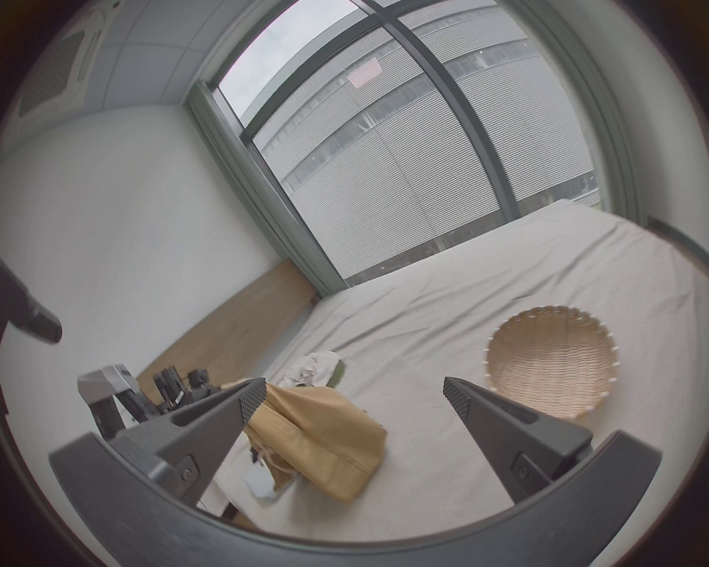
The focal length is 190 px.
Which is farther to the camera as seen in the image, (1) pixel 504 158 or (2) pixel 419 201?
(2) pixel 419 201

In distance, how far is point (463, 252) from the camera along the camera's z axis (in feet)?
3.159

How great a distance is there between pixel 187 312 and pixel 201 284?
0.660 ft

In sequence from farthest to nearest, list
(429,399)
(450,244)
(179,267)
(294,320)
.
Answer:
1. (294,320)
2. (450,244)
3. (179,267)
4. (429,399)

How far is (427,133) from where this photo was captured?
0.970 meters

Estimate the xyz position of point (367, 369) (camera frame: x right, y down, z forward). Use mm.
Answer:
(50, 303, 651)

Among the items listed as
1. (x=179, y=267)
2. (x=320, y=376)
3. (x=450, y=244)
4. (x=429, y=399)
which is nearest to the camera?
(x=429, y=399)

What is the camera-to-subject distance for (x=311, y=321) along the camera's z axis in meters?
1.382

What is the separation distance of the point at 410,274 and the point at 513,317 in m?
0.785

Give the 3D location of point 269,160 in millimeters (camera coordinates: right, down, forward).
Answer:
(-729, -1073, 1387)

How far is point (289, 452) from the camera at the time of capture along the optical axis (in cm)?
25.4

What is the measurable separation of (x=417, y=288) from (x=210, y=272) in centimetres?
127.8

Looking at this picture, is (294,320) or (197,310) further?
(294,320)

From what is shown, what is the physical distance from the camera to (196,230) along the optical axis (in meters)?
1.075

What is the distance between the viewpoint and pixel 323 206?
4.689 ft

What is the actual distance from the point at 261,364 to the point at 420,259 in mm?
1294

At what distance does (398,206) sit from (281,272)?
1017 mm

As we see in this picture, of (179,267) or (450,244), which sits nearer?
(179,267)

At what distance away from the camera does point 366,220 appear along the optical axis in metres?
1.372

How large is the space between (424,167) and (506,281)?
907 mm

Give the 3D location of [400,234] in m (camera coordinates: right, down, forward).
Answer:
(0.337, -0.365, 1.336)

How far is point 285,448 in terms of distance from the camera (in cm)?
25.6

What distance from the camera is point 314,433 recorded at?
0.297 m
